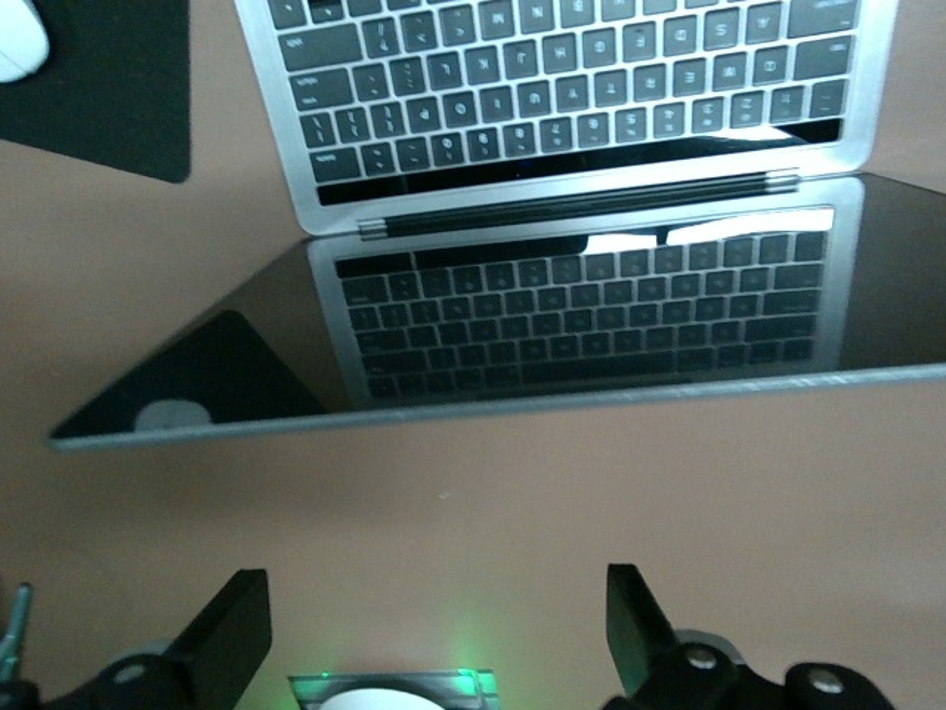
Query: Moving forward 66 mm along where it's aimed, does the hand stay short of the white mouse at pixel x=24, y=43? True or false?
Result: True
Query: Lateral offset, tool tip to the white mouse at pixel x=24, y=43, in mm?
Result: Approximately 212 mm to the left.
